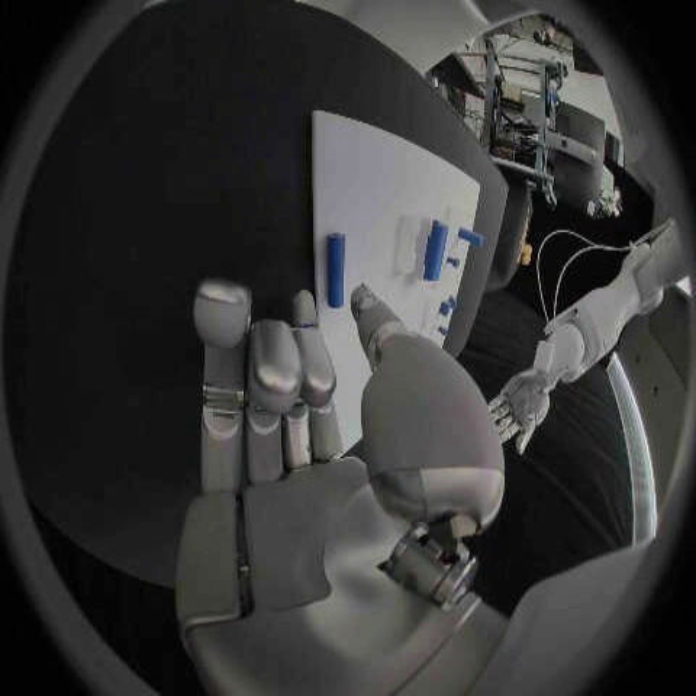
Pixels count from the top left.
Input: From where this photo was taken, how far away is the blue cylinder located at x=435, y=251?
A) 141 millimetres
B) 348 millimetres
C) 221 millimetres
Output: C)
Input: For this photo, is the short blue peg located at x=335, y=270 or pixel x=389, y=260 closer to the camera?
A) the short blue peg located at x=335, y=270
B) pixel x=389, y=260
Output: A)
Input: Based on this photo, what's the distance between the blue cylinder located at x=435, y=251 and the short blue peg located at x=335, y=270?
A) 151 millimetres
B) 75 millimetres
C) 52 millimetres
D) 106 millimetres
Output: A)
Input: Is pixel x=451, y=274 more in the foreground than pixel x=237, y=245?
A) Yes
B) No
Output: B)
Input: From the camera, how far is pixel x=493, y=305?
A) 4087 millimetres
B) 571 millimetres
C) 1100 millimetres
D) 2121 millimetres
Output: D)
